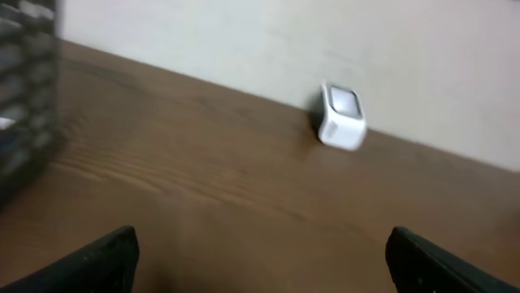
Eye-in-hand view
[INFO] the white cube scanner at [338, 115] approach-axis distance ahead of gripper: 40cm
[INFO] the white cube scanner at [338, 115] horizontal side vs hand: Right
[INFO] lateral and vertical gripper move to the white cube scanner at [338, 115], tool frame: Right by 14cm, down by 9cm
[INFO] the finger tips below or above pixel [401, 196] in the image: Below
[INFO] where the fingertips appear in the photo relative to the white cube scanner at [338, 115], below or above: Below
